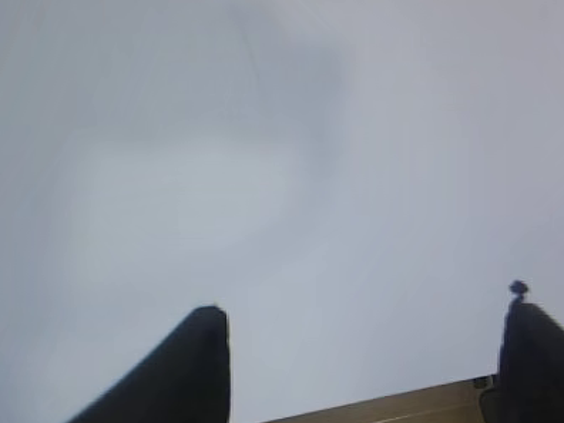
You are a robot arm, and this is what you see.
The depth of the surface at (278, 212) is 32.0 centimeters.
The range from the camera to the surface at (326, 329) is 32.6 centimeters.
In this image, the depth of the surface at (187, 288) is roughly 33.6 centimeters.
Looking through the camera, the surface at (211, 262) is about 33.1 centimeters away.
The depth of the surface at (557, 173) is 29.2 centimeters.
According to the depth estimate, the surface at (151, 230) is 33.3 centimeters from the camera.
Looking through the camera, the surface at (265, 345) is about 33.4 centimeters away.
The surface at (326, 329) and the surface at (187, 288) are 6.8 centimeters apart.
